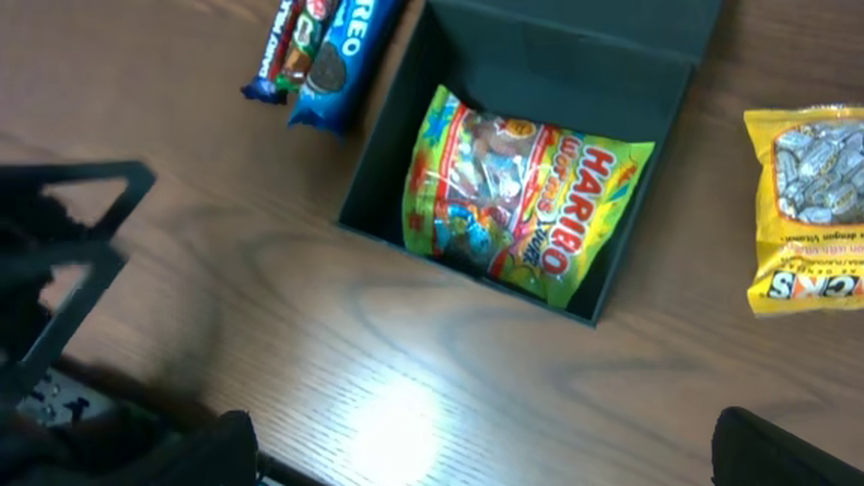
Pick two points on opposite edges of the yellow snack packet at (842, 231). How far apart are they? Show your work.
Physical span ≈ 13.8 cm
Edges: (839, 106), (845, 308)
Apparent span = √((845 - 839)² + (308 - 106)²) = 202 px
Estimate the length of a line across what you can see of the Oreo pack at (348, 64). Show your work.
Physical span ≈ 4.6 cm
Edges: (319, 51), (371, 75)
Apparent span = √((371 - 319)² + (75 - 51)²) = 57 px
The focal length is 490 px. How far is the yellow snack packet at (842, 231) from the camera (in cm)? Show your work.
Distance = focal length × physical span / apparent span = 490 × 13.8 / 202 = 33.5 cm
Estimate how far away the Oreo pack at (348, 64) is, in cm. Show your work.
Distance = focal length × physical span / apparent span = 490 × 4.6 / 57 = 39.5 cm
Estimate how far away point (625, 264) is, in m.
0.381
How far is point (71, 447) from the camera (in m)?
0.403
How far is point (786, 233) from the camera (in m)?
0.325
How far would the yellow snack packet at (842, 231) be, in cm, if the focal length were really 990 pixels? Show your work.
Distance = focal length × physical span / apparent span = 990 × 13.8 / 202 = 67.6 cm
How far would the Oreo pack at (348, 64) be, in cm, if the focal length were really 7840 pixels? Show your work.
Distance = focal length × physical span / apparent span = 7840 × 4.6 / 57 = 632.7 cm
